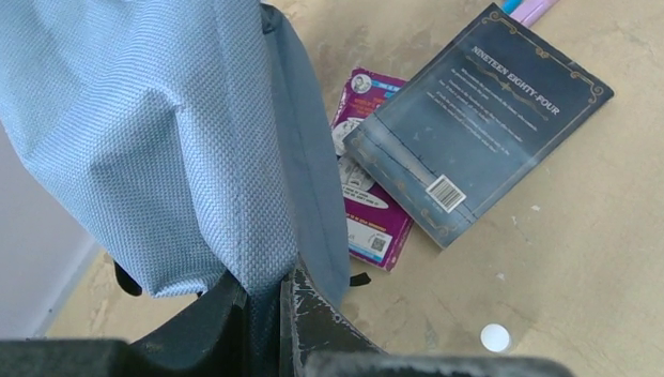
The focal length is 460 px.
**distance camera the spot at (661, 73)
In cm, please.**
43.7 cm.

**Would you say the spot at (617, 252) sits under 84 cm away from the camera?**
Yes.

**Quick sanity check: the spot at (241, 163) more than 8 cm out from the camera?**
Yes.

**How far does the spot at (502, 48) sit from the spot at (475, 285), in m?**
0.231 m.

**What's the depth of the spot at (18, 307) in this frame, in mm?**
632 mm.

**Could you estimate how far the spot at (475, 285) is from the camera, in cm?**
43.8 cm.

